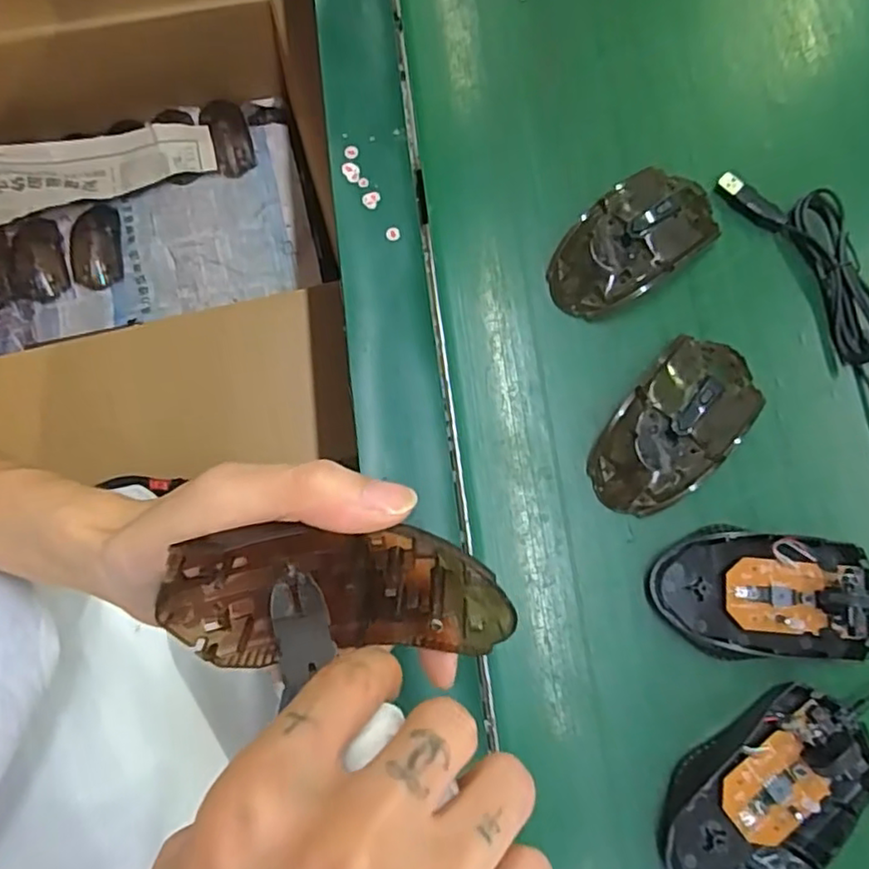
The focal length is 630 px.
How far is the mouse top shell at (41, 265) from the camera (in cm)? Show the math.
Edges: (40, 216), (41, 303)
Actual size ≈ 10.6 cm
Size in pixels = √((41 − 40)² + (303 − 216)²) = 87 px
Depth = focal length × actual size ÷ size in pixels = 630 × 10.6 ÷ 87 = 76.8 cm
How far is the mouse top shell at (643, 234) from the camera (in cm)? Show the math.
Edges: (553, 304), (701, 187)
Actual size ≈ 10.9 cm
Size in pixels = √((701 − 553)² + (304 − 187)²) = 189 px
Depth = focal length × actual size ÷ size in pixels = 630 × 10.9 ÷ 189 = 36.3 cm
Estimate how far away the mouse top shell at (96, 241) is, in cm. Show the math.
Edges: (95, 204), (101, 290)
Actual size ≈ 10.7 cm
Size in pixels = √((101 − 95)² + (290 − 204)²) = 86 px
Depth = focal length × actual size ÷ size in pixels = 630 × 10.7 ÷ 86 = 78.4 cm
